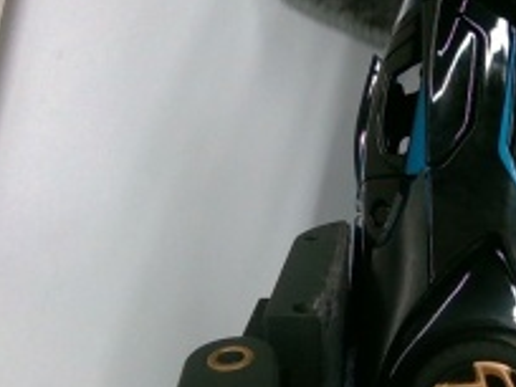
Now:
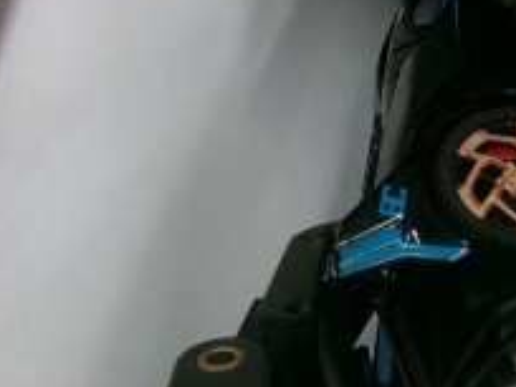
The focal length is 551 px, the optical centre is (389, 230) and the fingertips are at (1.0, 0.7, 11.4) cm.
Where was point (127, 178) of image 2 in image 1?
[119, 298]
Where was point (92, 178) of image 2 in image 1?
[85, 299]
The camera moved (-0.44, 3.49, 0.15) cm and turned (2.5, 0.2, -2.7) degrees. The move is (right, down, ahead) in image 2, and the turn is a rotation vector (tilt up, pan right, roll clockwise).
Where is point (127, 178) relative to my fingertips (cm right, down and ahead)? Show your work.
In image 1: (119, 298)
Lens distortion: small
Corrected for the turn = (119, 298) rotated by (-2.5, -0.2, 2.7) degrees = (112, 310)
Shift in y = 310 - 178 = 132 px
Pixels from centre = 310 - 230 = 80 px
Depth = (focal length * move down - pixels from centre * move ahead) / shift = (551 * 3.49 - 80 * 0.15) / 132 = (1922.99 - 12) / 132 = 1910.99 / 132 = 14.5 cm
Right of the camera = (x - centre x) * depth / focal length = (127 - 389) * 14.5 / 551 = -6.9 cm
Down from the camera = (y - centre y) * depth / focal length = (178 - 230) * 14.5 / 551 = -1.4 cm
From the fingertips = (right, down, depth) - fingertips = (-6.9, -1.4, 14.5) - (1.0, 0.7, 11.4) = (-7.9, -2.1, 3.1) cm
Between the fingers? no
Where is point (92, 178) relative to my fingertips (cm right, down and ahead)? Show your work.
In image 1: (85, 299)
Lens distortion: small
Corrected for the turn = (85, 299) rotated by (-2.5, -0.2, 2.7) degrees = (77, 309)
Shift in y = 309 - 178 = 131 px
Pixels from centre = 309 - 230 = 79 px
Depth = (focal length * move down - pixels from centre * move ahead) / shift = (551 * 3.49 - 79 * 0.15) / 131 = (1922.99 - 11.85) / 131 = 1911.14 / 131 = 14.6 cm
Right of the camera = (x - centre x) * depth / focal length = (92 - 389) * 14.6 / 551 = -7.9 cm
Down from the camera = (y - centre y) * depth / focal length = (178 - 230) * 14.6 / 551 = -1.4 cm
From the fingertips = (right, down, depth) - fingertips = (-7.9, -1.4, 14.6) - (1.0, 0.7, 11.4) = (-8.9, -2.1, 3.2) cm
Between the fingers? no
